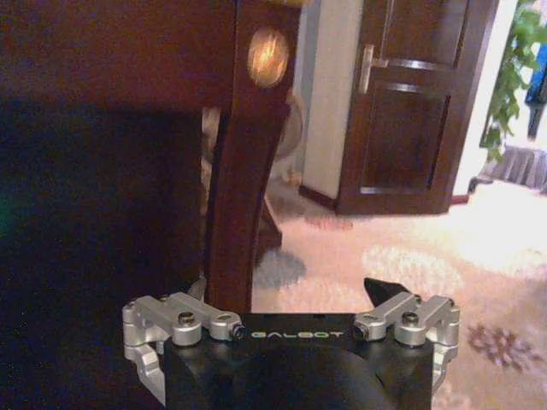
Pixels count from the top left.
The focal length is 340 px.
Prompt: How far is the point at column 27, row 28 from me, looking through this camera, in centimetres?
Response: 25.1 centimetres

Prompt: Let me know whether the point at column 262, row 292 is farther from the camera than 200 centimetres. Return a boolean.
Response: false

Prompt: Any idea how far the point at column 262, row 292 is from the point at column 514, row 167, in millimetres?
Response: 3738 millimetres

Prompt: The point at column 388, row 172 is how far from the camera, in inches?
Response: 84.1 inches

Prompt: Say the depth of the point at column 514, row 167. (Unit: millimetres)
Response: 3672 millimetres

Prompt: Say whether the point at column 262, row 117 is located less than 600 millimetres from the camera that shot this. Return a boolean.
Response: true

